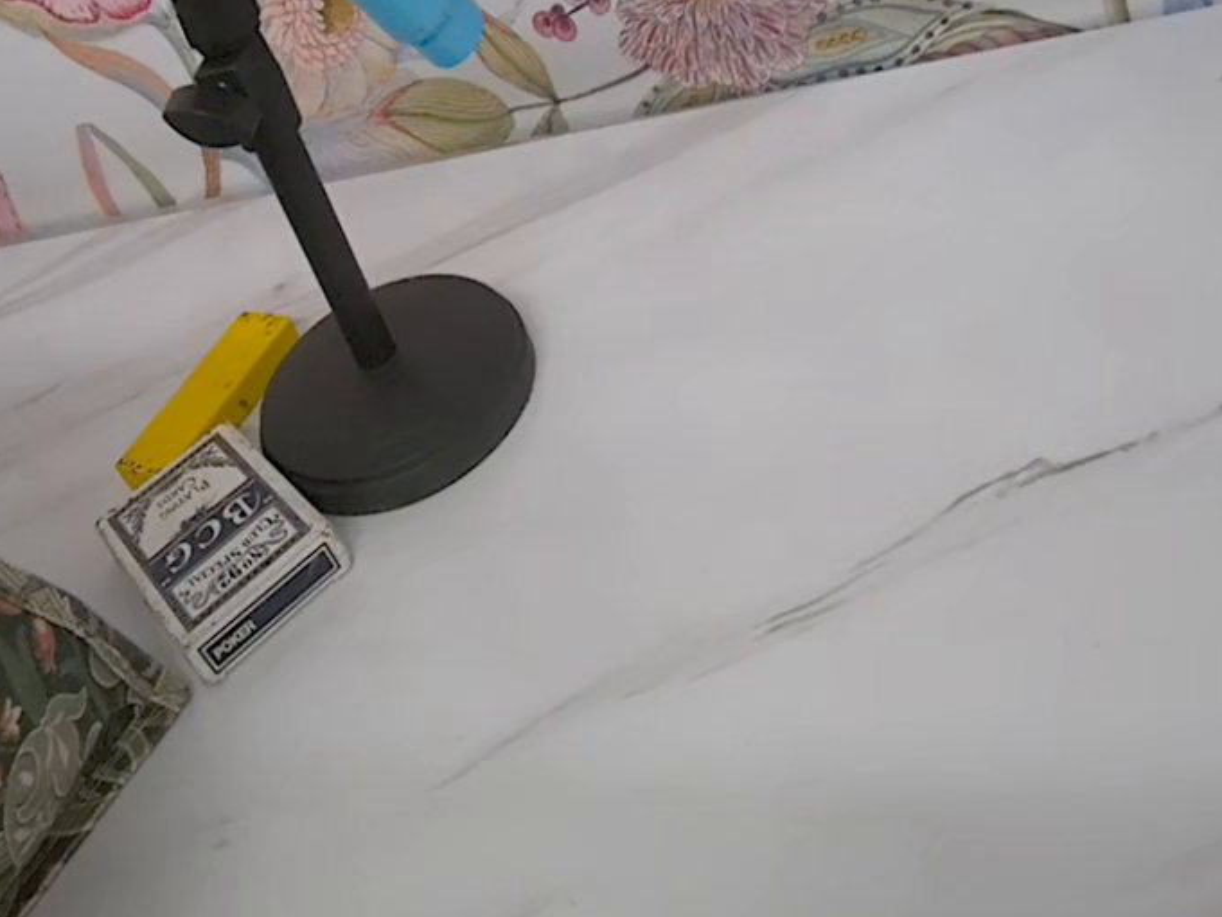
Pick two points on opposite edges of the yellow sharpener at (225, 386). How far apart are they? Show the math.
Physical size ~ 9.3 cm
Opposite edges: (139, 490), (283, 318)
Apparent size = sqrt((283 - 139)**2 + (490 - 318)**2) = 224 px
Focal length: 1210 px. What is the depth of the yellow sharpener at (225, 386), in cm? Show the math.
Depth = focal length * physical size / apparent size = 1210 * 9.3 / 224 = 50.2 cm
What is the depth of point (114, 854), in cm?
38.3
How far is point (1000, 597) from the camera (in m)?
0.33
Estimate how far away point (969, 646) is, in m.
0.32
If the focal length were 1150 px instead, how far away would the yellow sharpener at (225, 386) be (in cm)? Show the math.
Depth = focal length * physical size / apparent size = 1150 * 9.3 / 224 = 47.7 cm
